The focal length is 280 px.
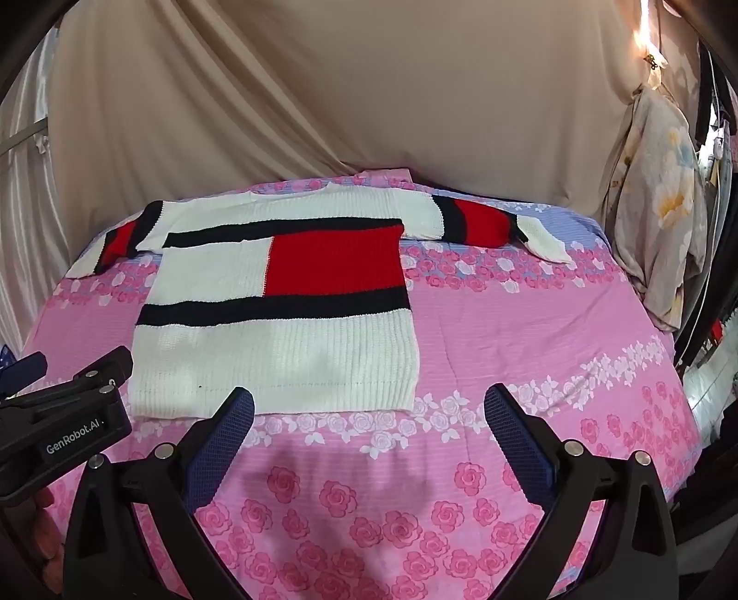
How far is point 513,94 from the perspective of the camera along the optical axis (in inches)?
17.42

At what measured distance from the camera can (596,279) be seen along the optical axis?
0.49 meters

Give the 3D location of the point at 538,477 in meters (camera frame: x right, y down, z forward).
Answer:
(0.048, 0.049, 0.063)

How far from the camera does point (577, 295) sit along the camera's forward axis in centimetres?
45.6

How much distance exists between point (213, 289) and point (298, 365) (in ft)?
0.65

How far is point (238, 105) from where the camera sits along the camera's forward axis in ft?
1.50

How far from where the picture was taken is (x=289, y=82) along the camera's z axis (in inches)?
17.22

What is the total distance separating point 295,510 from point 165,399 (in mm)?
210

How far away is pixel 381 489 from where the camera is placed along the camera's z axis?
0.807 ft

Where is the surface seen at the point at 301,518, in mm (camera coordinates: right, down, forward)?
(-69, 202, 216)

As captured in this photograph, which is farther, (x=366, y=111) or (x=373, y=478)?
(x=366, y=111)

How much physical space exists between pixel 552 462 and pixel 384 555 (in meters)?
0.24

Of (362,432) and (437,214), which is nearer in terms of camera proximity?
(362,432)

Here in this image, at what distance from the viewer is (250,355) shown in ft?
1.09

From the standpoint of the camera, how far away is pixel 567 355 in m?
0.36

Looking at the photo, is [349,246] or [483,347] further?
[349,246]

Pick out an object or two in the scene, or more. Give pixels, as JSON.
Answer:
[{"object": "floral garment", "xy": [660, 208]}]

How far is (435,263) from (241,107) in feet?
1.77
